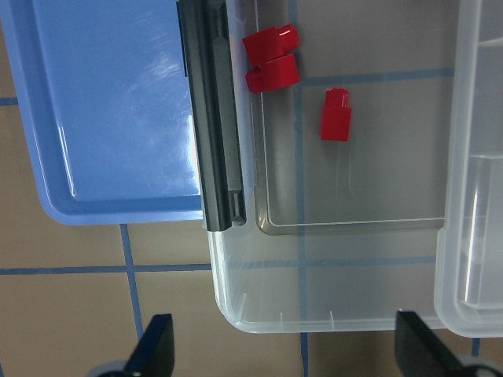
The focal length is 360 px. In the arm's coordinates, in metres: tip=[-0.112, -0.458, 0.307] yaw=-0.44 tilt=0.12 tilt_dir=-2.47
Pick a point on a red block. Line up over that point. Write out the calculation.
Red block: at (335, 117)
Where the gripper would land: (278, 181)
Gap right in the picture ≈ 0.063 m
Gap up in the picture ≈ 0.079 m
Picture right, in the arm's axes = (cos(yaw), sin(yaw)) = (cos(-0.44), sin(-0.44)) = (0.905, -0.426)
Picture up, in the arm's axes = (-sin(yaw), cos(yaw)) = (0.426, 0.905)
Move = gap right × picture right + gap up × picture up = 0.063 × (0.905, -0.426) + 0.079 × (0.426, 0.905) = (0.091, 0.045) m
New position = tip + move = (-0.112, -0.458) + (0.091, 0.045) = (-0.021, -0.413) m
Length of the move = √(0.091² + 0.045²) = 0.102 m
Lined up before the move (within 0.02 m)? 0.102 ≥ 0.02, so no
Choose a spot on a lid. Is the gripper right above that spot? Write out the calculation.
Lid: at (102, 82)
Where the gripper would land: (278, 181)
Gap right in the picture ≈ -0.213 m
Gap up in the picture ≈ 0.125 m
Picture right, in the arm's axes = (cos(yaw), sin(yaw)) = (cos(-0.44), sin(-0.44)) = (0.905, -0.426)
Picture up, in the arm's axes = (-sin(yaw), cos(yaw)) = (0.426, 0.905)
Move = gap right × picture right + gap up × picture up = -0.213 × (0.905, -0.426) + 0.125 × (0.426, 0.905) = (-0.140, 0.204) m
New position = tip + move = (-0.112, -0.458) + (-0.140, 0.204) = (-0.252, -0.254) m
Length of the move = √((-0.140)² + 0.204²) = 0.247 m
Lined up (within 0.02 m)? 0.247 ≥ 0.02, so no
